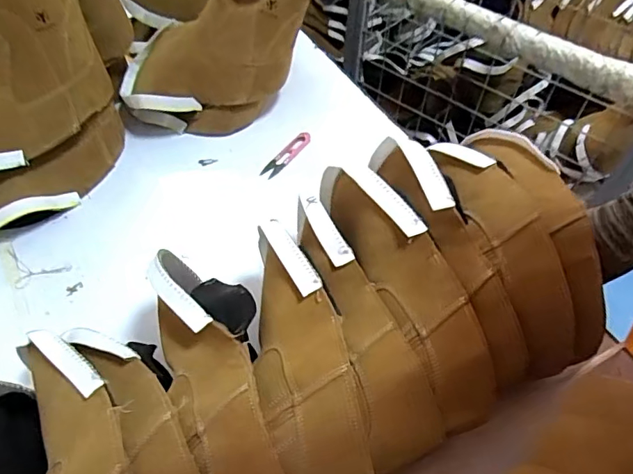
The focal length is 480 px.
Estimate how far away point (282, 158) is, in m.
0.698
